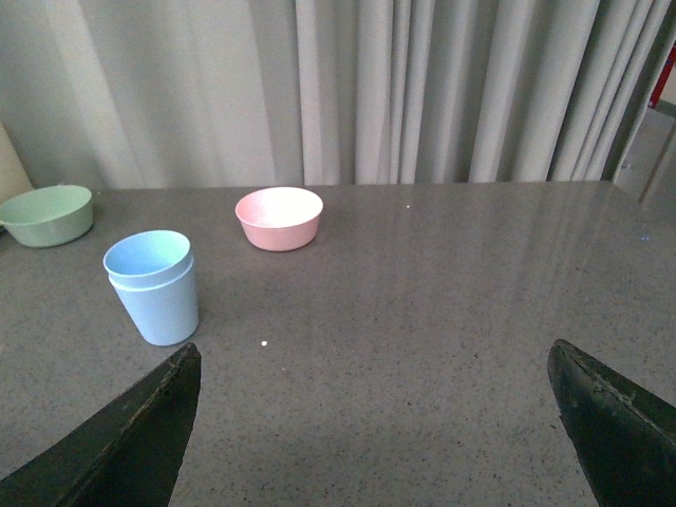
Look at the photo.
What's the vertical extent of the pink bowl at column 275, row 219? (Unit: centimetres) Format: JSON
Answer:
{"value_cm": 4.6}
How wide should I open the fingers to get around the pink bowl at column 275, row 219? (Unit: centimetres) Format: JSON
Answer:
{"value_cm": 11.4}
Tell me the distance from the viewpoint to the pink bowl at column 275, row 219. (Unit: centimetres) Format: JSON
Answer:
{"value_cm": 62.9}
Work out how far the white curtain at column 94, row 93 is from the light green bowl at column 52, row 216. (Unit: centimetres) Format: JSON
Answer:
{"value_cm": 19.8}
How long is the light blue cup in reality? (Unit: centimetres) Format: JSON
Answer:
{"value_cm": 11.4}
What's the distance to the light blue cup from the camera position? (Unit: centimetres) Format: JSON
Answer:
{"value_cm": 43.2}
